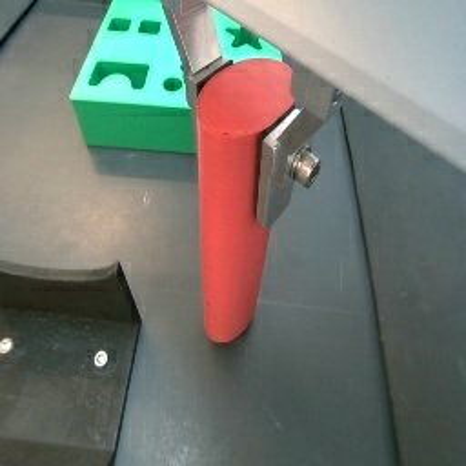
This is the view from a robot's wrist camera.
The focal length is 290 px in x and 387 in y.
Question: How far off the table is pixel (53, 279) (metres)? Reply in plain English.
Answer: Measured up from the table, pixel (53, 279) is at 0.058 metres.

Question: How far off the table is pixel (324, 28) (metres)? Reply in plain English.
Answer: Measured up from the table, pixel (324, 28) is at 0.205 metres.

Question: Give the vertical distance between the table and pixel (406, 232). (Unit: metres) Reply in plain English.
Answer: Measured up from the table, pixel (406, 232) is at 0.036 metres.

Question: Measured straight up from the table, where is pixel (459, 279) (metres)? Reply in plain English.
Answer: Pixel (459, 279) is 0.056 metres above the table.

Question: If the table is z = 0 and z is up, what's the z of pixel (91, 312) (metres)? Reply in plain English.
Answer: Relative to the table, the height of pixel (91, 312) is 0.020 metres.

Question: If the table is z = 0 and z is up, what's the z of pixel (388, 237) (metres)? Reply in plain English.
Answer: Measured up from the table, pixel (388, 237) is at 0.024 metres.

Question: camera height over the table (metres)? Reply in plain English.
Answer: The camera is 0.239 metres above the table.

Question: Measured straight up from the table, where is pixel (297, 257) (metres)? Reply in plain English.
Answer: Pixel (297, 257) is 0.000 metres above the table.

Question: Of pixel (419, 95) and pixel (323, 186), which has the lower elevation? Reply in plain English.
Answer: The one that's lower is pixel (323, 186).

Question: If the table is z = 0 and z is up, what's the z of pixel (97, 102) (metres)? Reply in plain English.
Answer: Relative to the table, the height of pixel (97, 102) is 0.048 metres.

